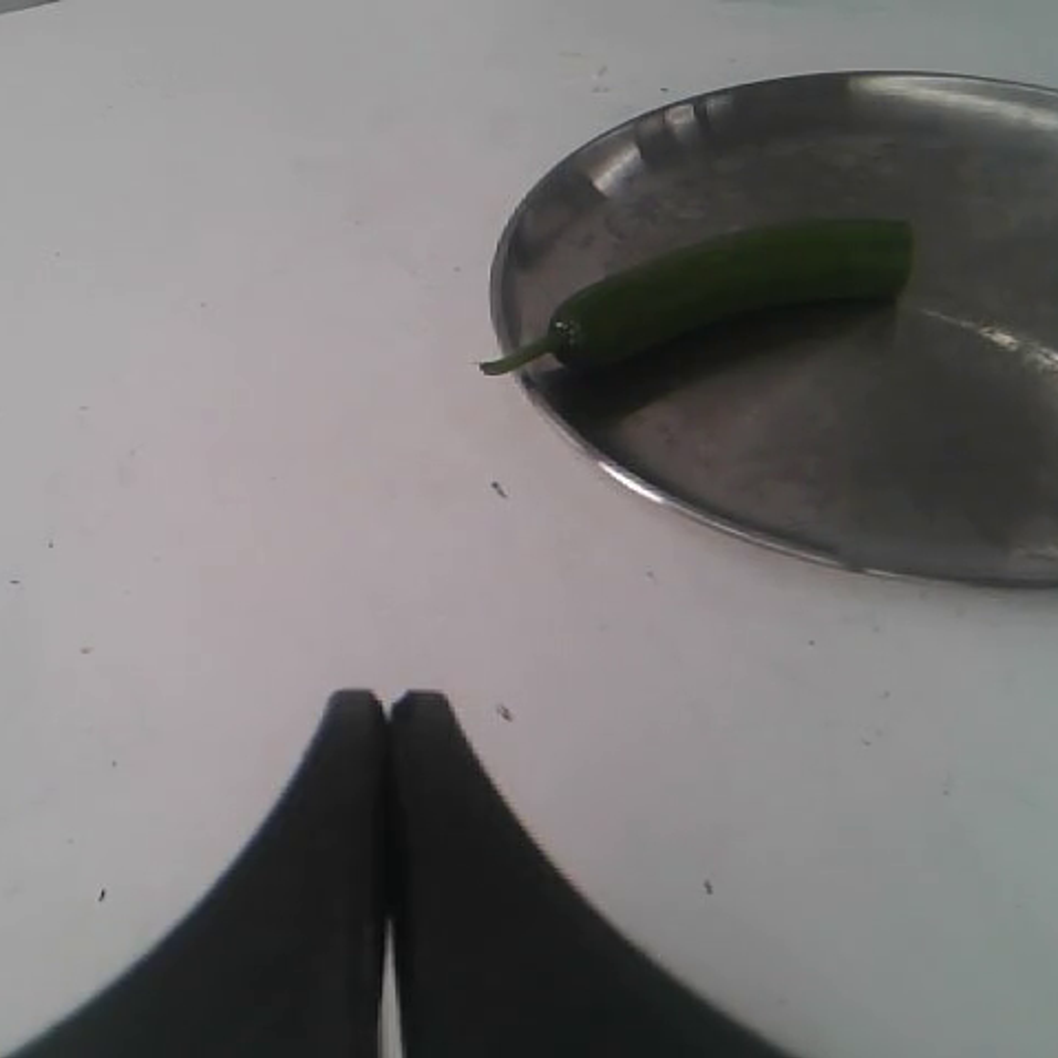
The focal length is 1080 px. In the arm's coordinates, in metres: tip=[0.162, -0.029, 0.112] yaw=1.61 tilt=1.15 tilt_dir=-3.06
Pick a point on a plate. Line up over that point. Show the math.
Plate: at (908, 442)
Where the gripper would land: below the picture
Gap right in the picture ≈ 0.143 m
Gap up in the picture ≈ 0.171 m
Picture right, in the arm's axes = (cos(yaw), sin(yaw)) = (cos(1.61), sin(1.61)) = (-0.039, 0.999)
Picture up, in the arm's axes = (-sin(yaw), cos(yaw)) = (-0.999, -0.039)
Move = gap right × picture right + gap up × picture up = 0.143 × (-0.039, 0.999) + 0.171 × (-0.999, -0.039) = (-0.176, 0.136) m
Goal = tip + move = (0.162, -0.029) + (-0.176, 0.136) = (-0.014, 0.107) m
Length of the move = √((-0.176)² + 0.136²) = 0.222 m
Lined up before the move (within 0.02 m)? 0.222 ≥ 0.02, so no
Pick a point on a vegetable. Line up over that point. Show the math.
Vegetable: at (732, 274)
Where the gripper would land: below the picture
Gap right in the picture ≈ 0.102 m
Gap up in the picture ≈ 0.223 m
Picture right, in the arm's axes = (cos(yaw), sin(yaw)) = (cos(1.61), sin(1.61)) = (-0.039, 0.999)
Picture up, in the arm's axes = (-sin(yaw), cos(yaw)) = (-0.999, -0.039)
Move = gap right × picture right + gap up × picture up = 0.102 × (-0.039, 0.999) + 0.223 × (-0.999, -0.039) = (-0.227, 0.093) m
Goal = tip + move = (0.162, -0.029) + (-0.227, 0.093) = (-0.065, 0.064) m
Length of the move = √((-0.227)² + 0.093²) = 0.245 m
Lined up before the move (within 0.02 m)? 0.245 ≥ 0.02, so no
